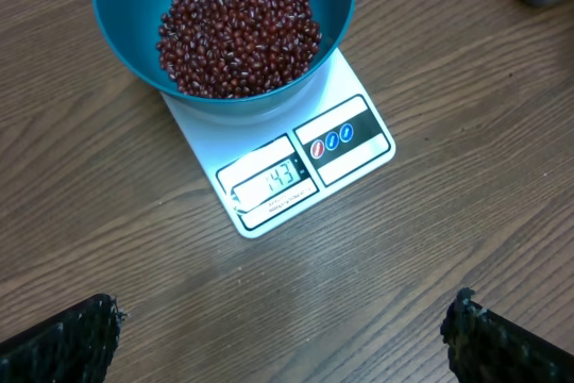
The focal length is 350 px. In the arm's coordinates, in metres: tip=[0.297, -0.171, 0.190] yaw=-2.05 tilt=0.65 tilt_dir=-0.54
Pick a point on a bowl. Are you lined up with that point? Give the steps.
Bowl: at (129, 17)
Going straight down, the gripper lands at: (275, 278)
Offset right in the picture: about -0.108 m
Offset up in the picture: about 0.185 m
Picture right, in the arm's axes = (cos(yaw), sin(yaw)) = (cos(-2.05), sin(-2.05)) = (-0.461, -0.887)
Picture up, in the arm's axes = (-sin(yaw), cos(yaw)) = (0.887, -0.461)
Move = offset right * picture right + offset up * picture up = -0.108 * (-0.461, -0.887) + 0.185 * (0.887, -0.461) = (0.214, 0.011) m
Goal = tip + move = (0.297, -0.171) + (0.214, 0.011) = (0.511, -0.160) m
Length of the move = sqrt(0.214^2 + 0.011^2) = 0.214 m
Lined up (within 0.02 m)? 0.214 >= 0.02, so no
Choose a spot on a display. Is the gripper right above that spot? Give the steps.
Display: at (280, 177)
Going straight down, the gripper lands at: (275, 278)
Offset right in the picture: about 0.002 m
Offset up in the picture: about 0.083 m
Picture right, in the arm's axes = (cos(yaw), sin(yaw)) = (cos(-2.05), sin(-2.05)) = (-0.461, -0.887)
Picture up, in the arm's axes = (-sin(yaw), cos(yaw)) = (0.887, -0.461)
Move = offset right * picture right + offset up * picture up = 0.002 * (-0.461, -0.887) + 0.083 * (0.887, -0.461) = (0.073, -0.040) m
Goal = tip + move = (0.297, -0.171) + (0.073, -0.040) = (0.370, -0.211) m
Length of the move = sqrt(0.073^2 + (-0.040)^2) = 0.083 m
Lined up (within 0.02 m)? 0.083 >= 0.02, so no
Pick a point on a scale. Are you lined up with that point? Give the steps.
Scale: at (280, 155)
Going straight down, the gripper lands at: (275, 278)
Offset right in the picture: about 0.002 m
Offset up in the picture: about 0.100 m
Picture right, in the arm's axes = (cos(yaw), sin(yaw)) = (cos(-2.05), sin(-2.05)) = (-0.461, -0.887)
Picture up, in the arm's axes = (-sin(yaw), cos(yaw)) = (0.887, -0.461)
Move = offset right * picture right + offset up * picture up = 0.002 * (-0.461, -0.887) + 0.100 * (0.887, -0.461) = (0.088, -0.048) m
Goal = tip + move = (0.297, -0.171) + (0.088, -0.048) = (0.385, -0.219) m
Length of the move = sqrt(0.088^2 + (-0.048)^2) = 0.100 m
Lined up (within 0.02 m)? 0.100 >= 0.02, so no
